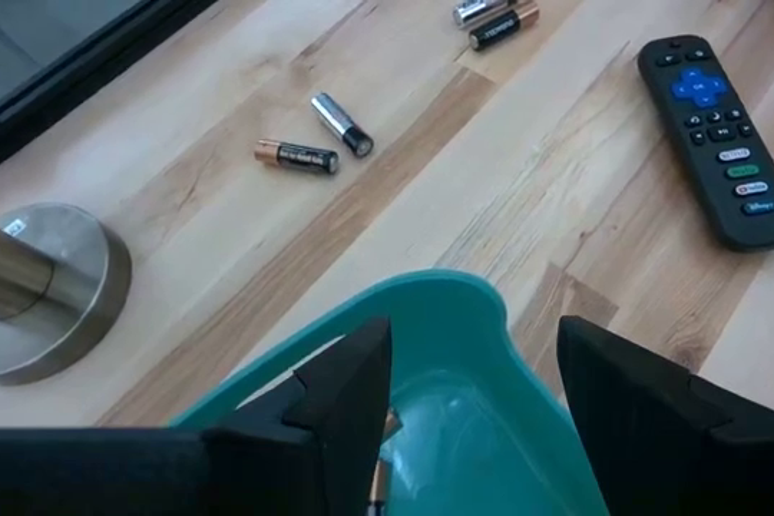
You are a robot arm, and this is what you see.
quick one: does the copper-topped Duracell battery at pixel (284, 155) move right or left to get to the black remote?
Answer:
right
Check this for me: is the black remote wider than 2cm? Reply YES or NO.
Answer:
YES
